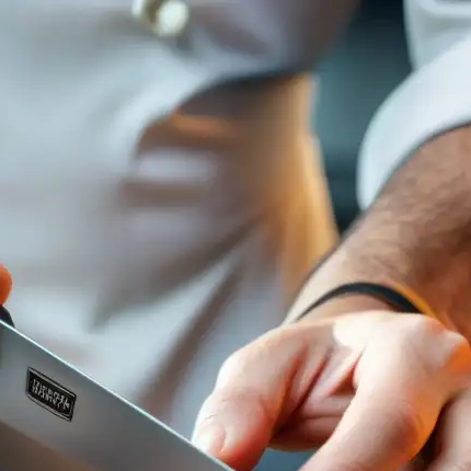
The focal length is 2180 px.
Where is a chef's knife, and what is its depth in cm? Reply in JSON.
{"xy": [111, 460], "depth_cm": 77.2}
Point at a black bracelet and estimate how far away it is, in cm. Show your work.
Position in the image: (372, 293)
Edge pixels: (296, 317), (431, 313)
Span in pixels = sqrt((431 - 296)^2 + (317 - 313)^2) = 135 px
Physical span ≈ 5.7 cm
Depth = focal length * physical span / span in pixels = 2180 * 5.7 / 135 = 92.0 cm
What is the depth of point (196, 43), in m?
1.000
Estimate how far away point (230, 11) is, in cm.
98.8
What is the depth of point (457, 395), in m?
0.839
